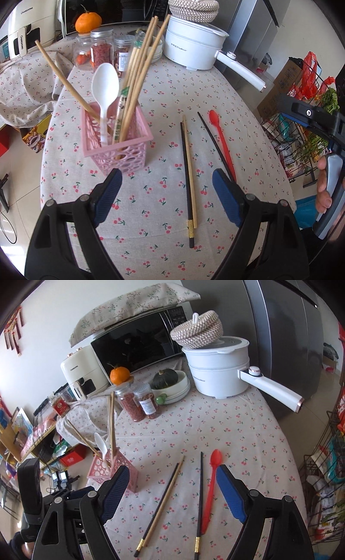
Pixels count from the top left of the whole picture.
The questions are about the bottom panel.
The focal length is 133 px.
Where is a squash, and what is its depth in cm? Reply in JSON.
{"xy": [172, 383], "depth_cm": 46.2}
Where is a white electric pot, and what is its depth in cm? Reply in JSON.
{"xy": [217, 374], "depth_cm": 35.6}
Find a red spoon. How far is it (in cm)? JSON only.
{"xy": [212, 486], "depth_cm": 24.6}
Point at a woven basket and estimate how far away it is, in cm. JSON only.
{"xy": [197, 332], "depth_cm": 28.4}
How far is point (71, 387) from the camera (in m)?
0.566
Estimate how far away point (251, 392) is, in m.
0.405
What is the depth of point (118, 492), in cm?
8.5
